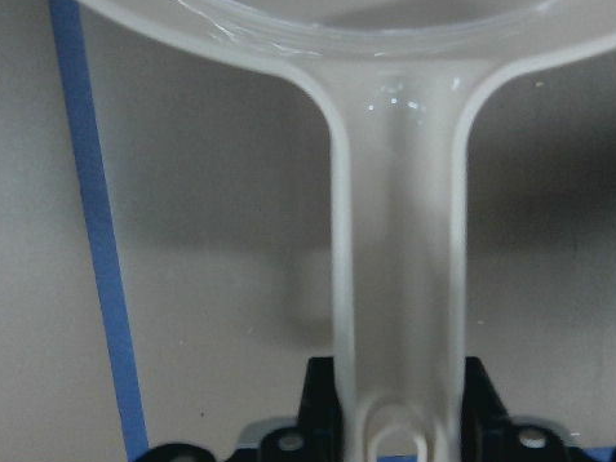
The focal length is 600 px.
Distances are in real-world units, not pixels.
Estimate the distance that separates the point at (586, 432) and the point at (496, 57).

~0.167 meters

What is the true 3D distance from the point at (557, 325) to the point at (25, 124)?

~0.207 meters

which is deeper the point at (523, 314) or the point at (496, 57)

The point at (523, 314)

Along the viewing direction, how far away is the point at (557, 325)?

~0.225 meters

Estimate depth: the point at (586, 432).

~0.236 meters

